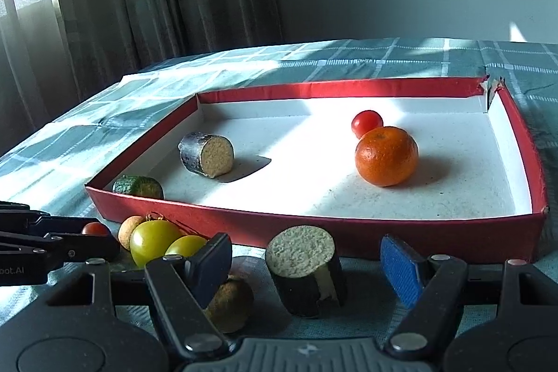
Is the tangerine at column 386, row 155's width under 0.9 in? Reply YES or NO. NO
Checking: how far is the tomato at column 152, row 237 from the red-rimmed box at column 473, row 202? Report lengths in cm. Close to 19.8 cm.
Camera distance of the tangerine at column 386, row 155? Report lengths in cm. Approximately 22.4 cm.
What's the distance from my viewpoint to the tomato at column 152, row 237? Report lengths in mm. Roughly 187 mm from the viewpoint.
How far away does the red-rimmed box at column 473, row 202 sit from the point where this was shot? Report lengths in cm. Approximately 20.5 cm.
